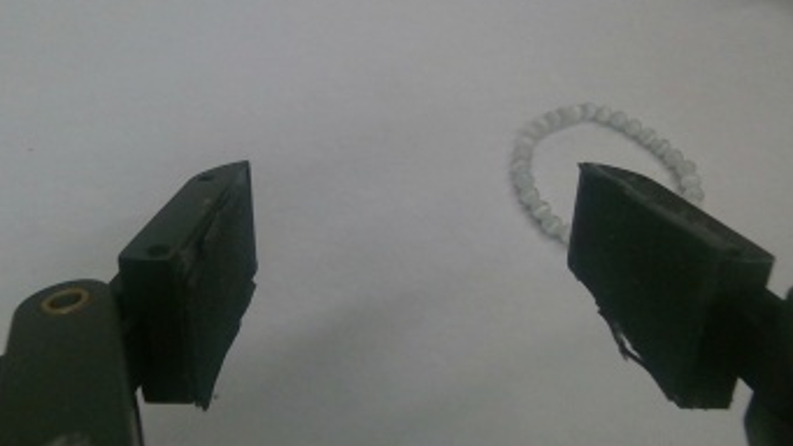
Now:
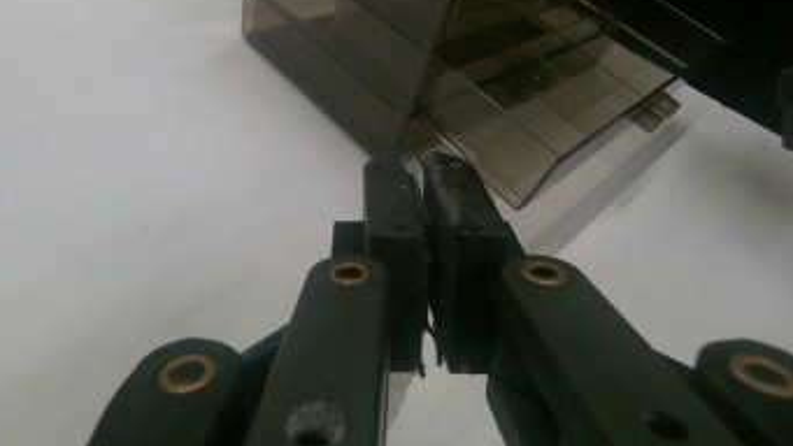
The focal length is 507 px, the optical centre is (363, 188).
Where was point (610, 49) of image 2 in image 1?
out of view
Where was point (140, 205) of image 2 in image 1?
out of view
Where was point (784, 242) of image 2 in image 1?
out of view
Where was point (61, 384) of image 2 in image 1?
[525, 41]
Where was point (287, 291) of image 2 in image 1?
[676, 27]
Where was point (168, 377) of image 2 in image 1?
on the gripper
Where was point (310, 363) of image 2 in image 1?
on the gripper
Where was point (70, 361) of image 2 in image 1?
[527, 31]
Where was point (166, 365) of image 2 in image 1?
on the gripper
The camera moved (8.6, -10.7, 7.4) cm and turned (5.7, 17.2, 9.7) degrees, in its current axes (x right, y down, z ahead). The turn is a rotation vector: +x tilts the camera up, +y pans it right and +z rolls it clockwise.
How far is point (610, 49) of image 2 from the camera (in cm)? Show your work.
Same point in image 1: out of view, so can't triangulate
Estimated depth ≈ 37.8 cm
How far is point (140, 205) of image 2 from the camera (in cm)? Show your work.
Same point in image 1: out of view, so can't triangulate
Estimated depth ≈ 20.9 cm
